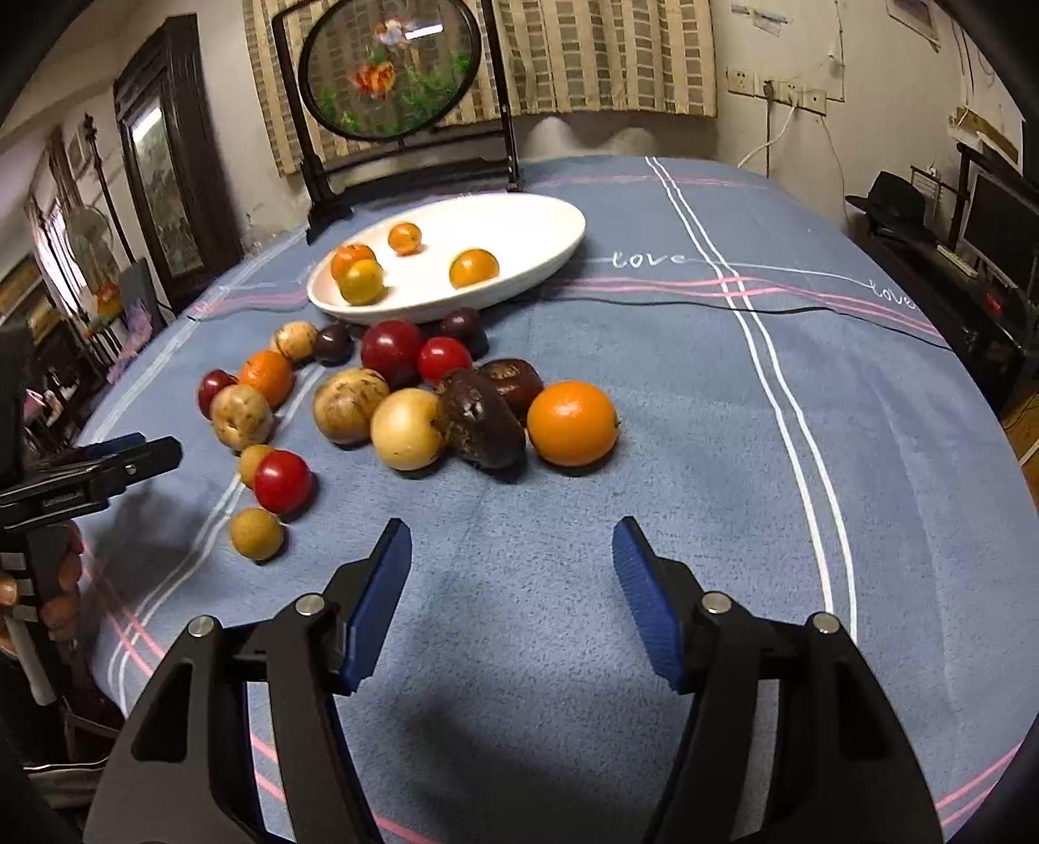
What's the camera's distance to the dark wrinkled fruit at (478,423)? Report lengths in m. around 0.15 m
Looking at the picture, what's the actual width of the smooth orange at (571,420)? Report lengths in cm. around 4 cm
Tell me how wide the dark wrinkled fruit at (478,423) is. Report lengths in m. around 0.03 m
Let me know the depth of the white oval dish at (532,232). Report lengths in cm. around 36 cm
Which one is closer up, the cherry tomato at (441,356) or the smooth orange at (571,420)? the smooth orange
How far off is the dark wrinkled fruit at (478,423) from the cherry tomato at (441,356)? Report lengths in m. around 0.08 m
